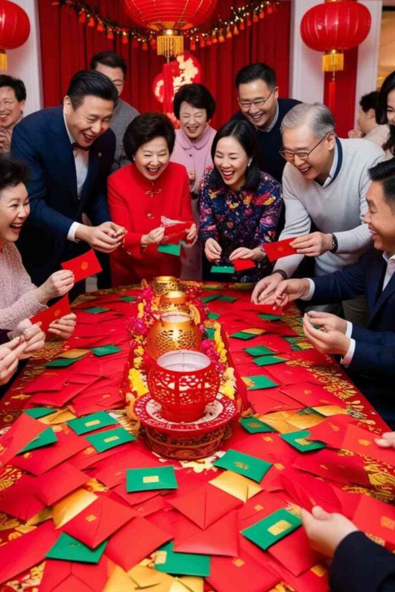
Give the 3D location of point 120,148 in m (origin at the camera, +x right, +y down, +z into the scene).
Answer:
(-0.45, -0.85, 3.19)

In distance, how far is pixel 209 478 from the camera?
964 mm

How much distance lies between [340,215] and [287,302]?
661mm

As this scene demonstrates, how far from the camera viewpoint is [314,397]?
127 centimetres

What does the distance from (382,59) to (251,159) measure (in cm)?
585

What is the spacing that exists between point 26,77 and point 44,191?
3.36 metres

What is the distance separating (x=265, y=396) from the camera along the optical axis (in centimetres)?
128

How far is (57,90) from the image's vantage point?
17.8 ft

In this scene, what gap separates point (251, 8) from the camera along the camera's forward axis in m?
5.32

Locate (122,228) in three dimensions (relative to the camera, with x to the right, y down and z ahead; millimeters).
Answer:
(-288, -258, 2113)

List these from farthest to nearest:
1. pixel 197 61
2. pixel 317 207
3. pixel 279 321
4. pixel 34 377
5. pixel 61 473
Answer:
pixel 197 61
pixel 317 207
pixel 279 321
pixel 34 377
pixel 61 473

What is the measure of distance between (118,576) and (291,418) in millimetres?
528

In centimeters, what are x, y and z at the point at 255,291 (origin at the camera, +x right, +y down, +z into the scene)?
(20, -2, 190)

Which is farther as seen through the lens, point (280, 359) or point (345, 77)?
point (345, 77)

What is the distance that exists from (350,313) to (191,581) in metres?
2.01

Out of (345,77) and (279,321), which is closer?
(279,321)

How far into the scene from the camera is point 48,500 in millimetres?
903

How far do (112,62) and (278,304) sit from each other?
197cm

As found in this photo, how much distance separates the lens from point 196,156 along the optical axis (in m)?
3.25

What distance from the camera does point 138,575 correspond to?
2.49ft

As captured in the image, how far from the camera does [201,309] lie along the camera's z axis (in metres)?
1.65

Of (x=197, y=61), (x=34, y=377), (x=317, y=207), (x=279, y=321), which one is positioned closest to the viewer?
(x=34, y=377)

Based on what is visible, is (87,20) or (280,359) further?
(87,20)
